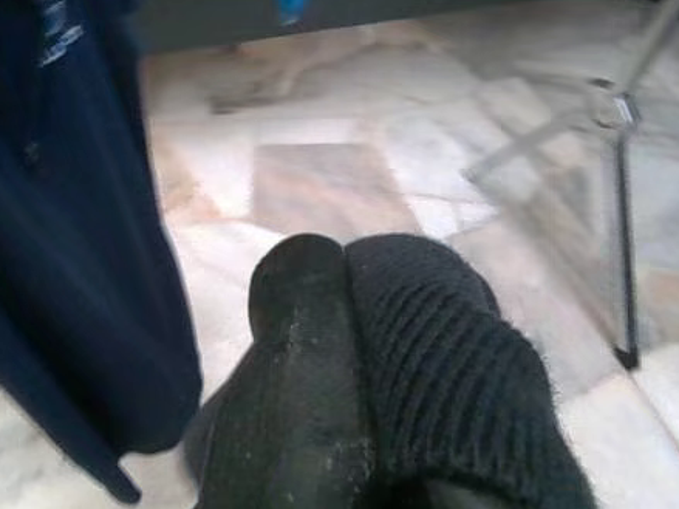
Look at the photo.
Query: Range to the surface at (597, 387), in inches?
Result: Roughly 34.2 inches.
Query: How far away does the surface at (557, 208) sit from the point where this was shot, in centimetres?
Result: 106.4 centimetres from the camera.
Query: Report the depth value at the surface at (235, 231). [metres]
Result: I'd estimate 0.989 metres.
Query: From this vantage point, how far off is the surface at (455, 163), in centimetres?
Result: Roughly 111.6 centimetres from the viewpoint.
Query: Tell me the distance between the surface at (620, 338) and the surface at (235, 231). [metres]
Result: They're about 0.581 metres apart.
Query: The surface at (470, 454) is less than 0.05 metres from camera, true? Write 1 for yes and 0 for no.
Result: 0
